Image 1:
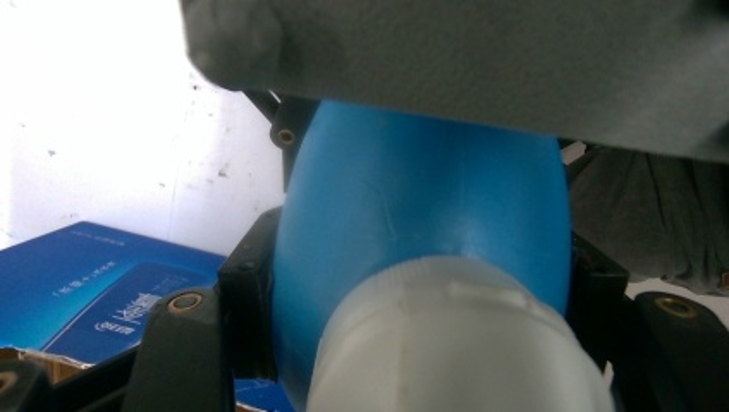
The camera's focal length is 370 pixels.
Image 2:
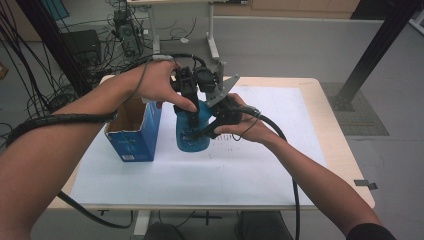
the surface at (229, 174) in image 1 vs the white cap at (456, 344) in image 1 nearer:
white cap at (456, 344) in image 1
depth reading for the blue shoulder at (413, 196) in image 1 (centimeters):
6.6
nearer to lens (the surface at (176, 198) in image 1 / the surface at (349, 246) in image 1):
surface at (349, 246) in image 1
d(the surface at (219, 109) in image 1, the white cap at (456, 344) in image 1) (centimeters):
32.3
